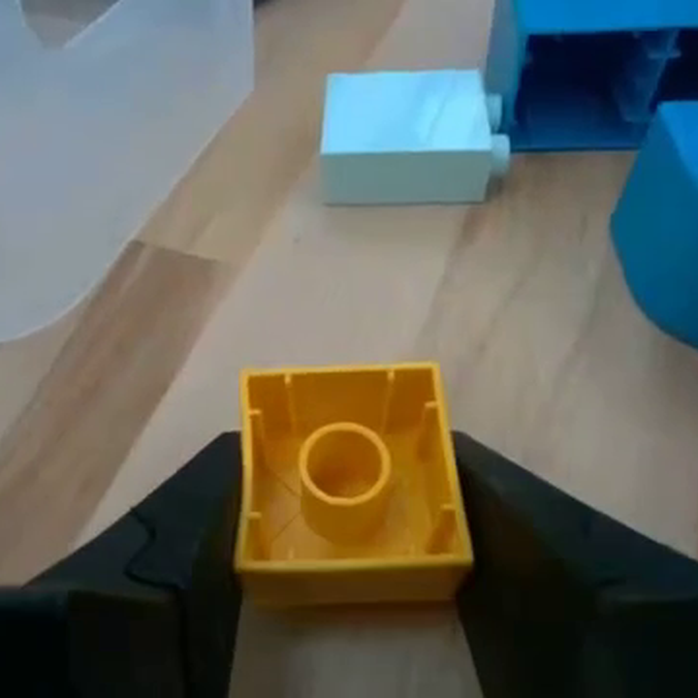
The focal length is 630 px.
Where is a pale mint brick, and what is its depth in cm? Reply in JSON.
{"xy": [402, 134], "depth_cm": 14.5}
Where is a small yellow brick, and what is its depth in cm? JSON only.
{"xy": [355, 475], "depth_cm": 10.1}
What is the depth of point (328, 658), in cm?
9.8
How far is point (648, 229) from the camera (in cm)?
12.3
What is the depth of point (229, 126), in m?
0.179
